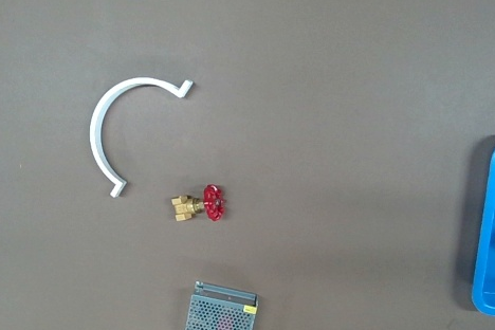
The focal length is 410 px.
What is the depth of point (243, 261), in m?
0.63
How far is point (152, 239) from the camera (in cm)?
63.4
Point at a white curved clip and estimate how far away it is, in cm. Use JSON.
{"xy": [107, 99], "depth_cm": 57.6}
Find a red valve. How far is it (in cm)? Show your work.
Pixel: (215, 200)
Endpoints: (214, 185), (214, 220)
Apparent size = 220 - 185 = 35 px
Real size ≈ 4.9 cm
Distance = focal length × real size / apparent size = 410 × 4.9 / 35 = 57.4 cm
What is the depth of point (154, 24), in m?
0.57
